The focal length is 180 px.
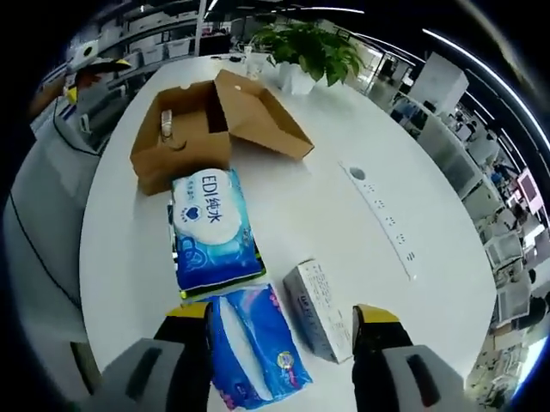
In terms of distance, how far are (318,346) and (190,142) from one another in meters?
0.301

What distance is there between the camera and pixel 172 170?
230mm

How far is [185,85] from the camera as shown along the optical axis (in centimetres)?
50.1

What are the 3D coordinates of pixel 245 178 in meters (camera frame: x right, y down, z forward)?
(-0.065, -0.073, 0.302)

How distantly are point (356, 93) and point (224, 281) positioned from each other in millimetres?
1139

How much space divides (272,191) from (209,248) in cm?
16.2

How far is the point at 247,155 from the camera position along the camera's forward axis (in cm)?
33.2

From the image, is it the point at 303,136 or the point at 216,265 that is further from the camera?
the point at 303,136

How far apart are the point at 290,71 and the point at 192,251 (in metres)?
0.642

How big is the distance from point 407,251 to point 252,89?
1.851 ft

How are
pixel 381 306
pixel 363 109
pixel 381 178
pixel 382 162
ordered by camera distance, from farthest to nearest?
pixel 363 109
pixel 382 162
pixel 381 178
pixel 381 306

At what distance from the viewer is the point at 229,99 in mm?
301

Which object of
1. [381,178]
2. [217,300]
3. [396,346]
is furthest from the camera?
[381,178]

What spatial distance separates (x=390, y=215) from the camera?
0.334 metres

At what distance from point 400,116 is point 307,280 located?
173.30 inches

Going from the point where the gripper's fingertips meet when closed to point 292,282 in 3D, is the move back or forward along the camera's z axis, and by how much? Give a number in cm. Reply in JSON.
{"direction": "forward", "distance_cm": 7.2}

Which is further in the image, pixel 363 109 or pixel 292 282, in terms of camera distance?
pixel 363 109

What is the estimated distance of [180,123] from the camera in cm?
35.3

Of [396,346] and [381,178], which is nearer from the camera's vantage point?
[396,346]

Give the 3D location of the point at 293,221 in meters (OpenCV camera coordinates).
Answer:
(0.015, 0.000, 0.279)

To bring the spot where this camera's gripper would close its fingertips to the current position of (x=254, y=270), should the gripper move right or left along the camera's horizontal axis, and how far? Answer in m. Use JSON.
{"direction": "left", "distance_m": 0.044}

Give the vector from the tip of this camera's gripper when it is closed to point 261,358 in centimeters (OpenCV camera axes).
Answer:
(-3.1, 6.9, 0.1)

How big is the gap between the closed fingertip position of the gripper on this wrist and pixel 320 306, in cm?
5.1

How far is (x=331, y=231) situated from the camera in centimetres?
28.4

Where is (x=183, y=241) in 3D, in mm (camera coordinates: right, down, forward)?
(-101, 21, 163)

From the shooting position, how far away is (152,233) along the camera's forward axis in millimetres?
219

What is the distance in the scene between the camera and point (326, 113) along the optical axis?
513mm
